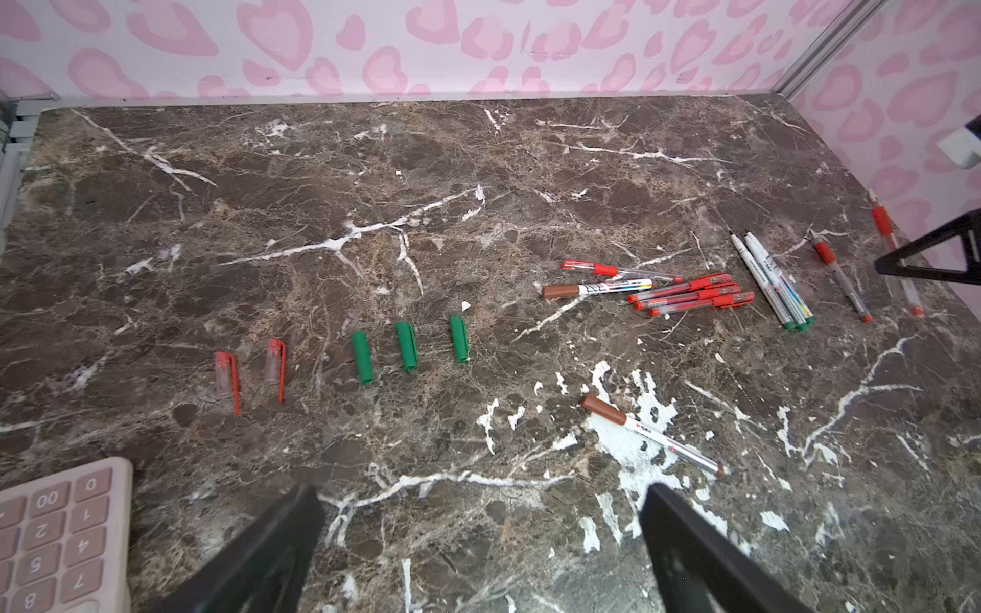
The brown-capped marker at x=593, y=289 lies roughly 12.4in from the fingertips.
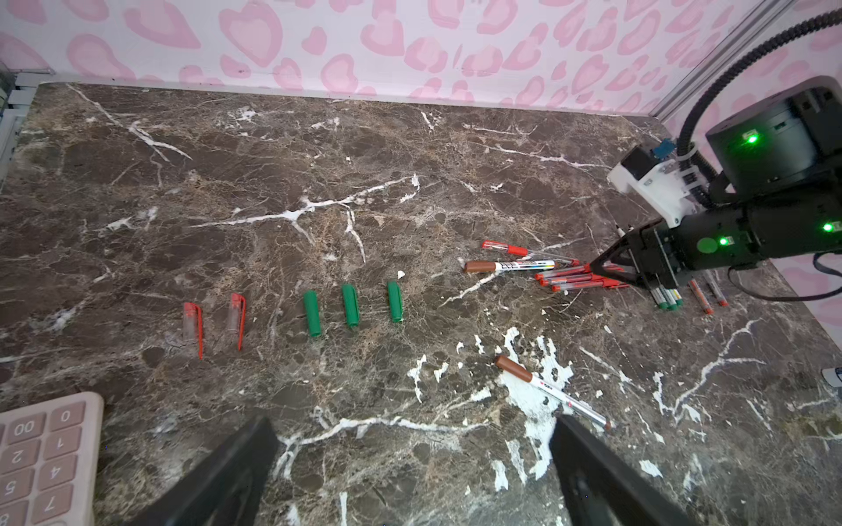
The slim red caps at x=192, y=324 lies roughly 10.5in from the fingertips.
